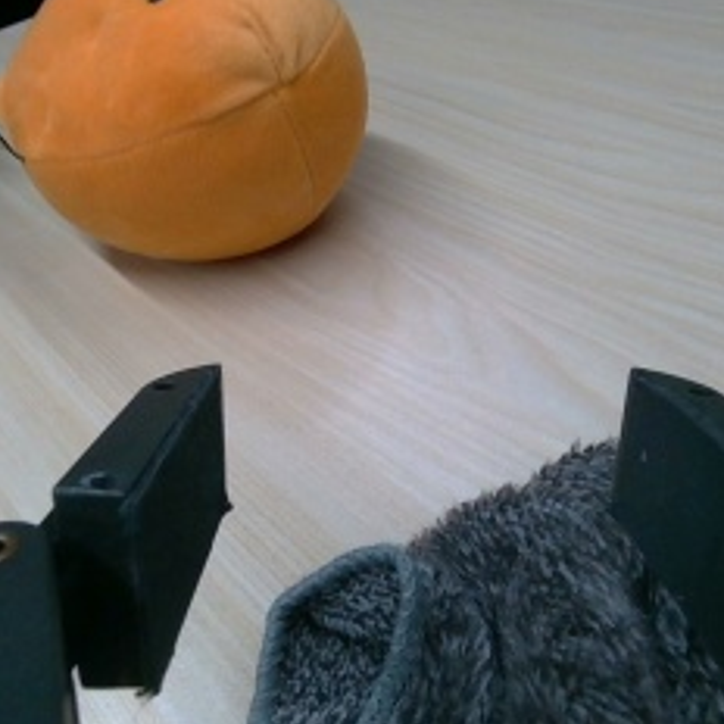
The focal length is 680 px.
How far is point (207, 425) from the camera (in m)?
0.094
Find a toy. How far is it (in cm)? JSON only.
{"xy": [179, 92], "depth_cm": 20.5}
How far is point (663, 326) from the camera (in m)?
0.213
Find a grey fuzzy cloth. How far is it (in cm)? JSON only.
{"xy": [500, 628], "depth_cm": 12.0}
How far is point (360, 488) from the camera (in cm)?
18.7
